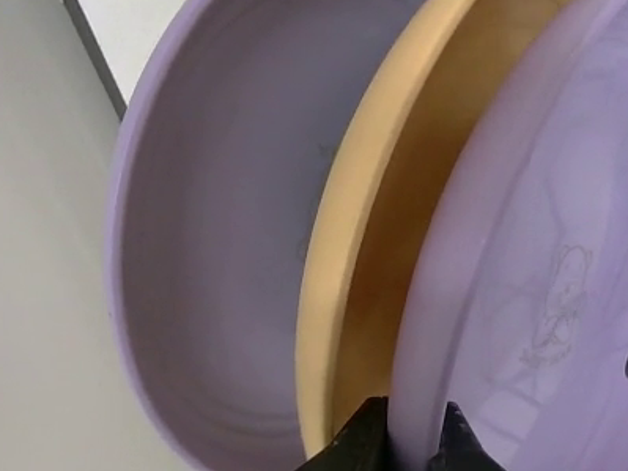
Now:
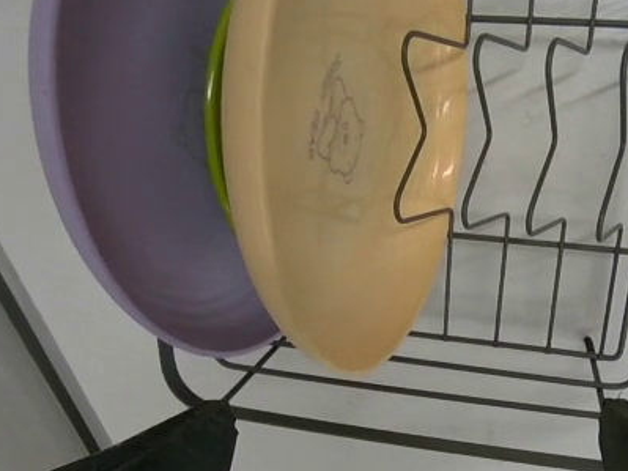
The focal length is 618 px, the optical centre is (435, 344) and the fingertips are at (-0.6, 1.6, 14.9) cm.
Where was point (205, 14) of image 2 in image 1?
[341, 107]
